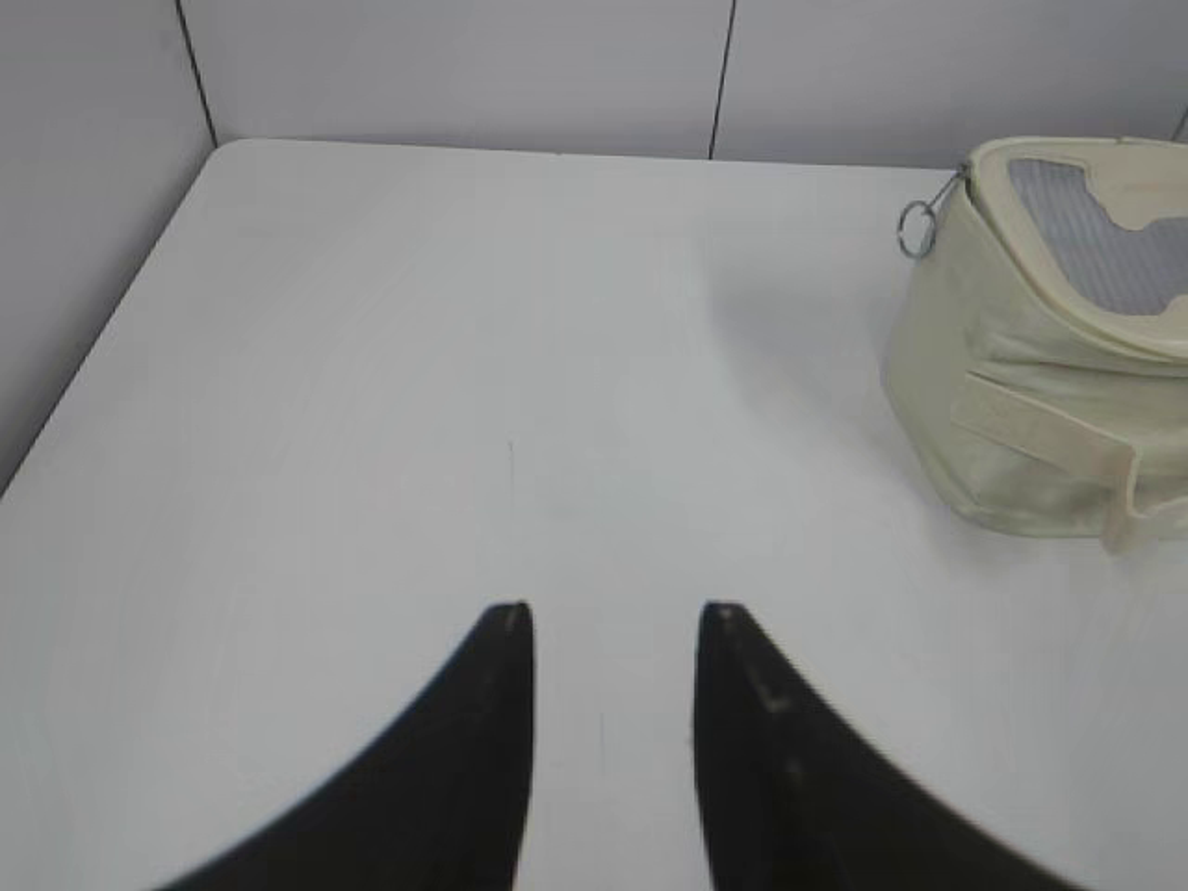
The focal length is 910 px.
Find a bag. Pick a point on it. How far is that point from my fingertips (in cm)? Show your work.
Where the fingertips would meet: at (614, 684), depth ≈ 12.0 cm
Bag: at (1036, 370), depth ≈ 41.7 cm
Ahead = object depth - fingertip depth = 41.7 - 12.0 = 29.7 cm
Right of the fingertips ≈ 19.8 cm
Down from the fingertips ≈ -5.6 cm
Total distance = √(ahead² + right² + down²) = √(29.7² + 19.8² + (-5.6)²) = 36.1 cm
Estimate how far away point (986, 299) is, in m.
0.429
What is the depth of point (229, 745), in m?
0.378
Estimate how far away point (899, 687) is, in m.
0.408
